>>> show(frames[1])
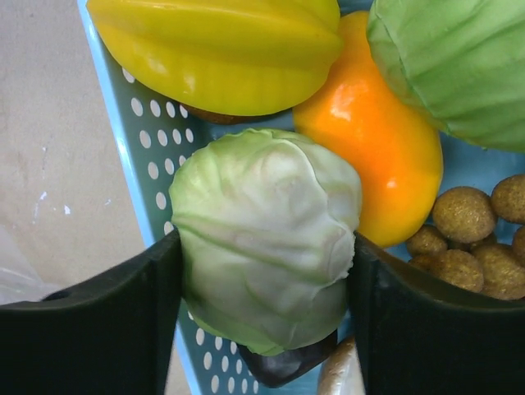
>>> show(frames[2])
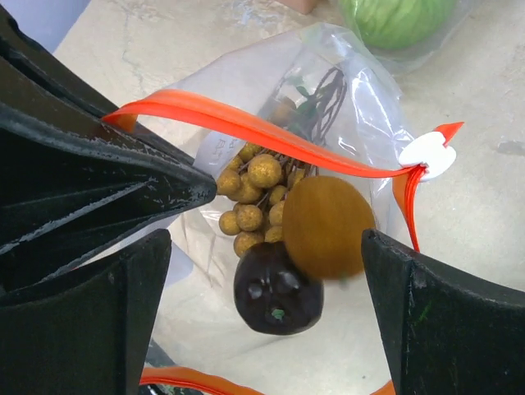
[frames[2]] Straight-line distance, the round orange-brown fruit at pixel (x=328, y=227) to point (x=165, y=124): 278 millimetres.
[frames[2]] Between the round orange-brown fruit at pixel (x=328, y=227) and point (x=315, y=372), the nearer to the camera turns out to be the round orange-brown fruit at pixel (x=328, y=227).
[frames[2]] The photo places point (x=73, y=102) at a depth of 86 millimetres.
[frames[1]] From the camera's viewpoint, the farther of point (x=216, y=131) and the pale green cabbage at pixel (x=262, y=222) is point (x=216, y=131).
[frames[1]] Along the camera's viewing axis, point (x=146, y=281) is 95 millimetres out.
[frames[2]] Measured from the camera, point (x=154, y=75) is 399 millimetres away.
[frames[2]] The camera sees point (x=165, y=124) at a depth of 385 millimetres.
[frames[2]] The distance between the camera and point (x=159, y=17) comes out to 411 millimetres.
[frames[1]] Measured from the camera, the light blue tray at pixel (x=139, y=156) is 142 millimetres away.
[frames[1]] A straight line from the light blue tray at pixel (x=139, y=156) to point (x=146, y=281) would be 67 millimetres long.
